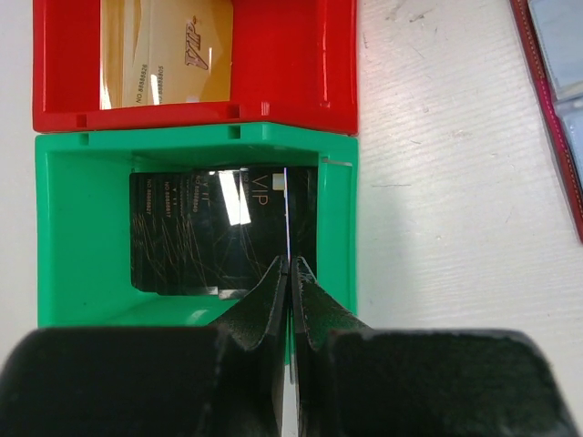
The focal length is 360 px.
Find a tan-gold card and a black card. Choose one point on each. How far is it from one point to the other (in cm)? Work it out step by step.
Tan-gold card: at (165, 51), depth: about 23.0 cm
Black card: at (201, 232), depth: about 24.5 cm
Gap across the image: about 12.0 cm
Depth gap = 24.5 - 23.0 = 1.5 cm
Total distance = sqrt(gap across the image^2 + depth gap^2) = sqrt(12.0^2 + 1.5^2) = 12.1 cm
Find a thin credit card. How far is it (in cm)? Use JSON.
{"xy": [287, 209], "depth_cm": 23.4}
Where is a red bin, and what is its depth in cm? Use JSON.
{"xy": [291, 63], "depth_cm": 24.2}
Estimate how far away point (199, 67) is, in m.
0.240
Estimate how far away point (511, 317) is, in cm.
21.7
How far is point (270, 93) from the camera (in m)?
0.246
